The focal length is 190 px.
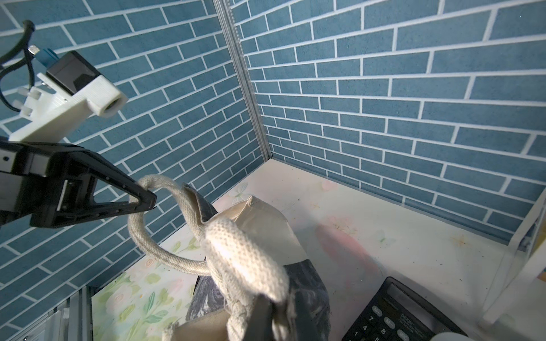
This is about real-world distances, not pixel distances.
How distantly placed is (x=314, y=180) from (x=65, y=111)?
607 mm

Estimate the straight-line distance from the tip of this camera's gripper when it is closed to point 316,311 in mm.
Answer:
138

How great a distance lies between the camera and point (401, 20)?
34.3 cm

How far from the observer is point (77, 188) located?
16.7cm

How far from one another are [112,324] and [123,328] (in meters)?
0.038

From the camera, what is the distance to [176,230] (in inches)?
28.08

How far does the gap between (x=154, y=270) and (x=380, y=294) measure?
0.578 meters

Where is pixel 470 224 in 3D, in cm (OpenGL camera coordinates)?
(44.1, -9.8, -44.0)

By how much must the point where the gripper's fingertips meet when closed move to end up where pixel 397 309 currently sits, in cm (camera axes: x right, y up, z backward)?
(20.5, -15.8, -23.4)

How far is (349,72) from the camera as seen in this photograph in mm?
452

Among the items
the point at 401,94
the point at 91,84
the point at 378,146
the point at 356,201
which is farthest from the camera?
the point at 356,201

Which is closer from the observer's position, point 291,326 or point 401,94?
point 291,326

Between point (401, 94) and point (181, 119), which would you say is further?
point (181, 119)

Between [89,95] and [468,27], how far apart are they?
491 millimetres

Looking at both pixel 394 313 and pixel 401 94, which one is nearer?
pixel 394 313

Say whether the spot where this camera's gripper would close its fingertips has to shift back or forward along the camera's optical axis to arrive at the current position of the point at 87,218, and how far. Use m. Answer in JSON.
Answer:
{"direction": "forward", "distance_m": 0.082}

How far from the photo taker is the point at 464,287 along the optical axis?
35.3 cm

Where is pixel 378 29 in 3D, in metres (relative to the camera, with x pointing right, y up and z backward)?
(0.195, 0.271, -0.372)

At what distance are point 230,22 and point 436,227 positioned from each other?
799mm

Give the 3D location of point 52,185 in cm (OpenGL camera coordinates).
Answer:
(-18.0, -0.5, -15.4)

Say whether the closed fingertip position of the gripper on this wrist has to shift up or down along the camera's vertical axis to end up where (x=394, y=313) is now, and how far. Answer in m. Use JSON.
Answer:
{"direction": "down", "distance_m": 0.164}

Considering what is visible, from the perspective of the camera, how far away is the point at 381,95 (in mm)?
431

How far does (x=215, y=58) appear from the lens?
642mm

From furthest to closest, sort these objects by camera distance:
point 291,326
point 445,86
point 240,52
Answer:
1. point 240,52
2. point 445,86
3. point 291,326

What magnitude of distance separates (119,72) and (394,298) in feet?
2.538

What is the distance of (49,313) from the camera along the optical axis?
520mm

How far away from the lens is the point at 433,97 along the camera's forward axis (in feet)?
1.200
